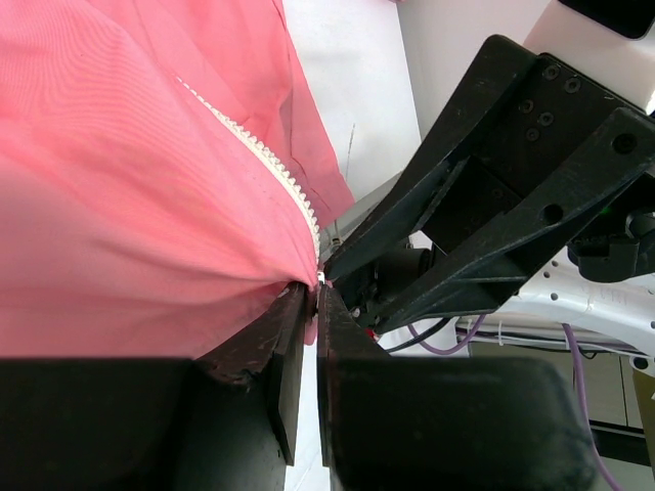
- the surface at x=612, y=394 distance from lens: 255 centimeters
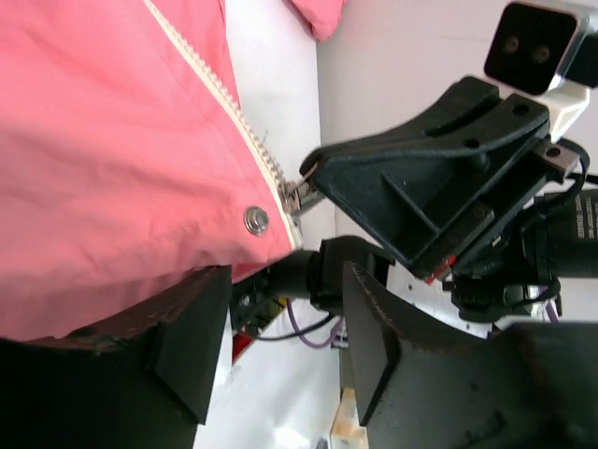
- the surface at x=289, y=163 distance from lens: 54 centimeters
